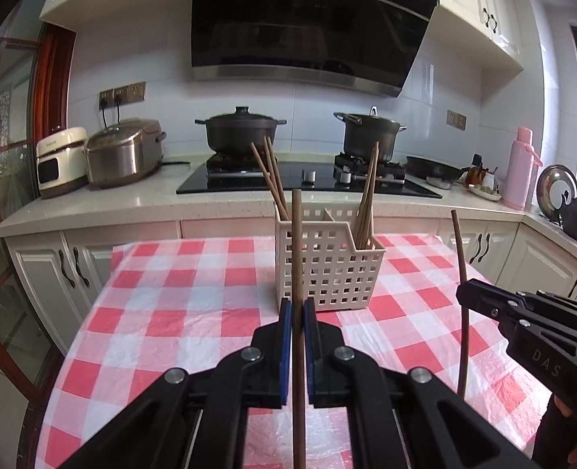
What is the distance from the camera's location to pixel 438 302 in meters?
0.37

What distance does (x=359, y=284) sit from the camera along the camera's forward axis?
1.105 feet

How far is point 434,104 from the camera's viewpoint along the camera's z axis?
1061 millimetres

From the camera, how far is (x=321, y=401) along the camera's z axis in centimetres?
6.0

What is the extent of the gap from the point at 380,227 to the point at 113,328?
2.059 feet

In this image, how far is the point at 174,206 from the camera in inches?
19.68

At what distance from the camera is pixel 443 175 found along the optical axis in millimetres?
960

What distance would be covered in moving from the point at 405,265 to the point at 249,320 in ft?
1.14

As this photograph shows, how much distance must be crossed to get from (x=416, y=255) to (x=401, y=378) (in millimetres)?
542

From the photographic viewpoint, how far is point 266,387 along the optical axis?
0.06 meters

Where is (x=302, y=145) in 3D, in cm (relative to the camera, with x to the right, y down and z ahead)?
(6.0, -40.6, 107.7)

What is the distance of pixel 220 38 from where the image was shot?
67.0 centimetres

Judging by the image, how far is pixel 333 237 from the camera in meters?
0.30

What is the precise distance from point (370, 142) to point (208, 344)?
759 mm

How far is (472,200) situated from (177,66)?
4.397 feet

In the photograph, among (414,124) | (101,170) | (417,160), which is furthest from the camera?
(414,124)

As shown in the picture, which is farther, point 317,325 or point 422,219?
point 422,219

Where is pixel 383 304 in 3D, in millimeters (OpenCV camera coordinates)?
(154, 114, 372)

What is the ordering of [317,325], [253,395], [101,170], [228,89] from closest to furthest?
1. [253,395]
2. [317,325]
3. [101,170]
4. [228,89]

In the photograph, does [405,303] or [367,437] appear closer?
[367,437]

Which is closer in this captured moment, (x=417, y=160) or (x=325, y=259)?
(x=325, y=259)

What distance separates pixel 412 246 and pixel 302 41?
0.82 meters

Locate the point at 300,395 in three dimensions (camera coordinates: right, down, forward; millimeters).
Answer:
(5, 75, 99)
